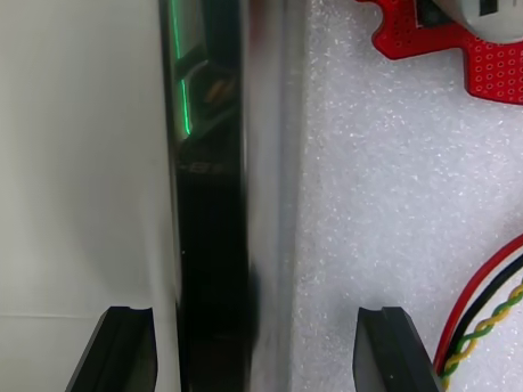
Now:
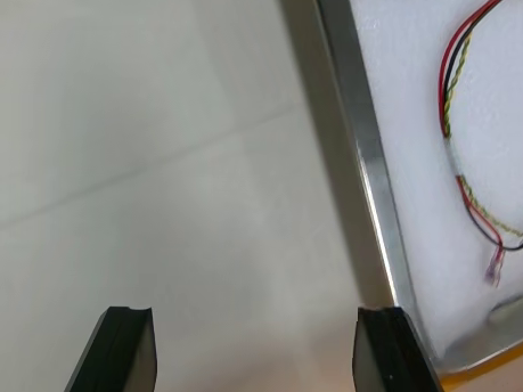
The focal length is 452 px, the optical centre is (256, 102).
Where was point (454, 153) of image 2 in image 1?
out of view
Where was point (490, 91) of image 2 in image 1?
out of view
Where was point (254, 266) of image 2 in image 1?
out of view
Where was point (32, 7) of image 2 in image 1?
out of view
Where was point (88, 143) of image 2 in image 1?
out of view
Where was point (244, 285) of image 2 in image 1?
out of view
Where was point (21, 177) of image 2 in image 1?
out of view
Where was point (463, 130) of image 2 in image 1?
out of view
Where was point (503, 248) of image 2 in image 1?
out of view
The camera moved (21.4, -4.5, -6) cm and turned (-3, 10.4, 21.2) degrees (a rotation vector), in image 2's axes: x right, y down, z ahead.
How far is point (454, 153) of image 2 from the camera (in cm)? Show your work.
Same point in image 1: out of view, so can't triangulate
Estimated depth ≈ 23.8 cm
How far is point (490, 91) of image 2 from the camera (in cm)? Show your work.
Same point in image 1: out of view, so can't triangulate
Estimated depth ≈ 23.2 cm
